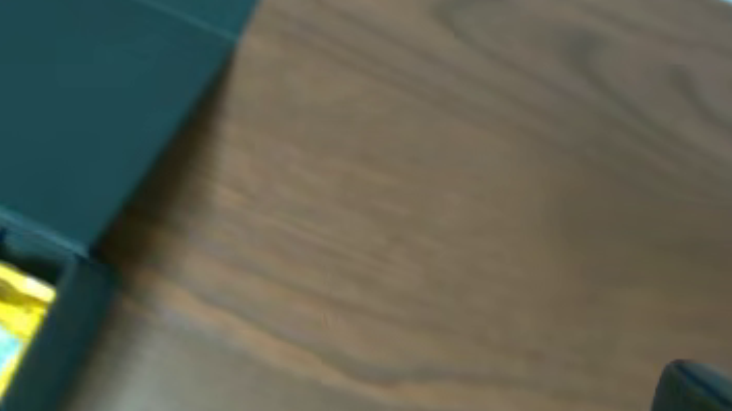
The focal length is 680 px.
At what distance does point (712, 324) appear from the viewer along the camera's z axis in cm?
43.3

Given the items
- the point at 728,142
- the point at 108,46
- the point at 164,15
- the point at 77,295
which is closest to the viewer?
the point at 77,295

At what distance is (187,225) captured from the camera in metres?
0.399

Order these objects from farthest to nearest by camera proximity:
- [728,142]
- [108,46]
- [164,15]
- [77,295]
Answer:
[728,142]
[164,15]
[108,46]
[77,295]

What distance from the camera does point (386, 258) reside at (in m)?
0.412

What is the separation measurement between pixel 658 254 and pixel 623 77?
120mm

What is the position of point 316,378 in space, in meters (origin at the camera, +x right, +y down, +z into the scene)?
(-0.029, 0.099, 0.391)

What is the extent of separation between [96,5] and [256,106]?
12.0 centimetres

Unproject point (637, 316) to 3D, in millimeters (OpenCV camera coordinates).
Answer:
(165, 67, 428)

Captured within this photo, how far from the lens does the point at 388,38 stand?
0.445 m

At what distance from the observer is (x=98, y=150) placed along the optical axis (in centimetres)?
34.3

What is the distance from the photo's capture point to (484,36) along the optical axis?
0.456 meters

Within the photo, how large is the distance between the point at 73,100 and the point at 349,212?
0.567 ft

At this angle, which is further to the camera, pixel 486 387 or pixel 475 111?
pixel 475 111

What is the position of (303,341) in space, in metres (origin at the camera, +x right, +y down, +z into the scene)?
(-0.037, 0.078, 0.395)

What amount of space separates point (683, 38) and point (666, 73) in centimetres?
3.2

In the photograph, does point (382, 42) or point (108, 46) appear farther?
point (382, 42)

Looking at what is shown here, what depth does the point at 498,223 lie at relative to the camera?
16.85 inches

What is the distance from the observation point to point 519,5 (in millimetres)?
465

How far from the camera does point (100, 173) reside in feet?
1.101

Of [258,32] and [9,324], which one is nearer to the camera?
[9,324]

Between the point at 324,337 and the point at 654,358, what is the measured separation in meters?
0.200

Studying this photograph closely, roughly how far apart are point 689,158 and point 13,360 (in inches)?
16.71
